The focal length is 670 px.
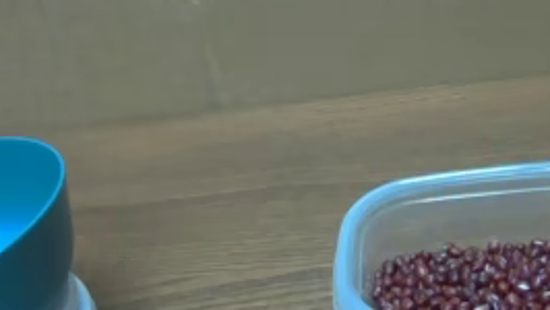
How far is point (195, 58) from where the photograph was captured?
640 mm

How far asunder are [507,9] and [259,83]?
0.238m

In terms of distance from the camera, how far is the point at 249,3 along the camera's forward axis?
606mm

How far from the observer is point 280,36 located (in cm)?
61.6

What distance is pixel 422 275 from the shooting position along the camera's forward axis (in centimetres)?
32.5

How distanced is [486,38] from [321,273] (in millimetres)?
297

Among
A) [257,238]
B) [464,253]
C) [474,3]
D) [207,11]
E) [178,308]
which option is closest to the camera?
[464,253]

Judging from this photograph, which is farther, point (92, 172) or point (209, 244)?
point (92, 172)

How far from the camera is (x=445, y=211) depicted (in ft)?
1.131

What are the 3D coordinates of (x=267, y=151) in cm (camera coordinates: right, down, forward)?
(-0.5, -0.3, 56.3)

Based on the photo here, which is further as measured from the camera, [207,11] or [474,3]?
[207,11]

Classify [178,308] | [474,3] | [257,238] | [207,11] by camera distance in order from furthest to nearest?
[207,11] > [474,3] > [257,238] > [178,308]

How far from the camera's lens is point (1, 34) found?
2.163 ft

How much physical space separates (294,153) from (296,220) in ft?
0.311

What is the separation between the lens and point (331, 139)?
0.560 metres

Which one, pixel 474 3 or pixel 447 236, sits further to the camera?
pixel 474 3

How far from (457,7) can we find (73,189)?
365mm

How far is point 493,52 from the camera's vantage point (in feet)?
1.940

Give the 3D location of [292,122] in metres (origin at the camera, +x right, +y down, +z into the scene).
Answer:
(0.017, -0.030, 0.603)

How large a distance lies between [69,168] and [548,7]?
1.461 ft

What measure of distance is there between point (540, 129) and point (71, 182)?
388mm

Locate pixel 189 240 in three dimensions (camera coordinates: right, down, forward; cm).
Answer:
(-5.7, 5.8, 47.1)

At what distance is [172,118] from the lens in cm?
66.4
